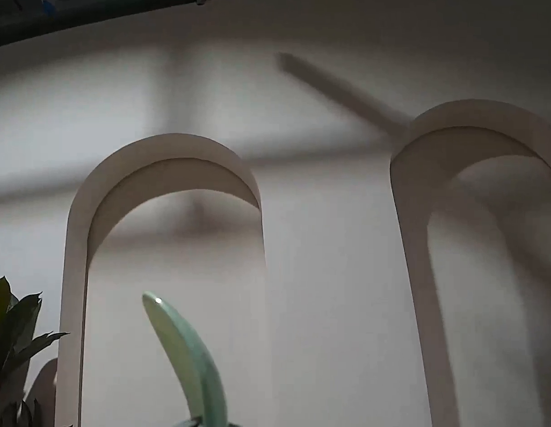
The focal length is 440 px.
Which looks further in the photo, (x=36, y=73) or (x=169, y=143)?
(x=36, y=73)

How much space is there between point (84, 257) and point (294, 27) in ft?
4.686

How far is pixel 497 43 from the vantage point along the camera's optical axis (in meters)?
2.075

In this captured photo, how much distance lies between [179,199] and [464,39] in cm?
146.4

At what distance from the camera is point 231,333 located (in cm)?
168.2

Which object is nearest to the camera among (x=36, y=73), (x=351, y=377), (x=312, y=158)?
(x=351, y=377)

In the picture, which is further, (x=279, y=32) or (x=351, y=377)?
(x=279, y=32)

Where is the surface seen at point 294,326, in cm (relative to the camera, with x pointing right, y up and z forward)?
(7.6, -38.1, 149.9)

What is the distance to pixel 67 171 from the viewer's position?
1.856 metres

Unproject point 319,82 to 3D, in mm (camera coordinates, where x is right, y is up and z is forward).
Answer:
(193, 564, 2000)

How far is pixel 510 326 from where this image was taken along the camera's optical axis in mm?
1659

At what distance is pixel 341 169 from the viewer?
178.9 centimetres

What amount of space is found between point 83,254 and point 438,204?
1.519m

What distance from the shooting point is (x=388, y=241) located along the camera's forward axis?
163.7 cm

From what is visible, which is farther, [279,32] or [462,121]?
[279,32]

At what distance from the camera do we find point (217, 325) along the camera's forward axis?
5.587 feet

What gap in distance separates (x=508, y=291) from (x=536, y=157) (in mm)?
662

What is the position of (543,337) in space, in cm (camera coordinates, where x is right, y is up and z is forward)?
(102.8, -44.3, 163.2)

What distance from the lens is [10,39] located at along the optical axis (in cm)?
232.9

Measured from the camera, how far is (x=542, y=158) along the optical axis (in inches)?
78.58

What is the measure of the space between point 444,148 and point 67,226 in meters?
1.651

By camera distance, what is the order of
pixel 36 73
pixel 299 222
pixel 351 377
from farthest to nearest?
pixel 36 73 > pixel 299 222 > pixel 351 377

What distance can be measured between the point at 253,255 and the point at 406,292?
62.6cm
